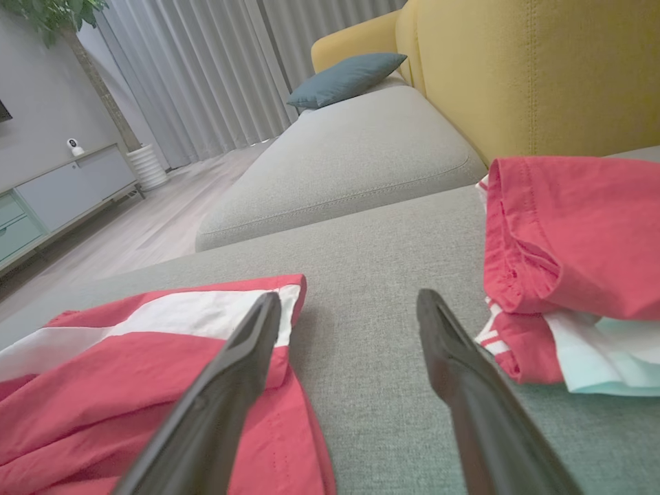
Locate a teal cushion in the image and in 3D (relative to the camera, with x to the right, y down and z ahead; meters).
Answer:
(347, 79), at (0.078, -0.741, 1.551)

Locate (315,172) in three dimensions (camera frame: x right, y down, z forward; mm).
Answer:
(-27, -139, 642)

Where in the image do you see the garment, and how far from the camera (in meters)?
[109, 385], 0.171 meters

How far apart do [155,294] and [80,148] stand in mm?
3308

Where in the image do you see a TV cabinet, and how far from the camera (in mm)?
[7, 219], 2009 mm

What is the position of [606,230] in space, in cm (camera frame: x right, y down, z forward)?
(14.0, -0.9, 16.4)

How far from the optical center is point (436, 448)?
132mm

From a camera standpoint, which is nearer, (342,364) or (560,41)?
(342,364)

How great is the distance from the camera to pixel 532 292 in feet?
0.487

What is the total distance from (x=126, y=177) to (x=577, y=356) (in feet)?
11.322

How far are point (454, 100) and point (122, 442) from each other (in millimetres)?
862

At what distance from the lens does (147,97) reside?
3716 millimetres

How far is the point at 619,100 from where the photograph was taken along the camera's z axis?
397mm

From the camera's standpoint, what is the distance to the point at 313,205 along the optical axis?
1.908ft

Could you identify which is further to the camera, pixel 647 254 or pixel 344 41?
pixel 344 41

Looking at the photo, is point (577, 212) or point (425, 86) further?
point (425, 86)

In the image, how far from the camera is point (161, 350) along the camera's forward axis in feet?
0.594

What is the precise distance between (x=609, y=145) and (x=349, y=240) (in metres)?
0.378

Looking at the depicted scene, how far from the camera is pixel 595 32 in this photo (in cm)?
37.1

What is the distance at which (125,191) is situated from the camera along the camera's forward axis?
294.3 cm
